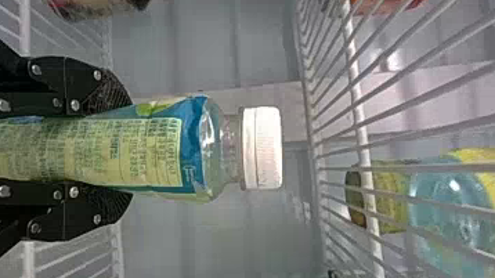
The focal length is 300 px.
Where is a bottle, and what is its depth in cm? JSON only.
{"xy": [167, 150], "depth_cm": 13.2}
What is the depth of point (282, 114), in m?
0.417
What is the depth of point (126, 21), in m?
0.465
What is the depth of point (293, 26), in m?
0.447
